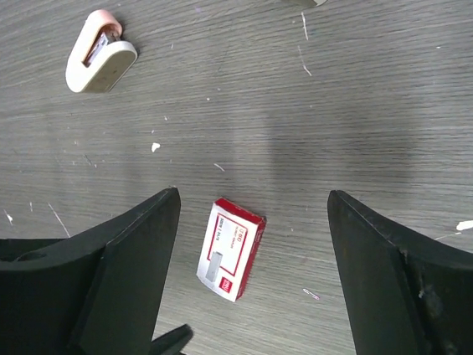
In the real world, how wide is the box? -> 41 mm.
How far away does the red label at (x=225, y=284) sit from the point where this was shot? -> 246 mm.
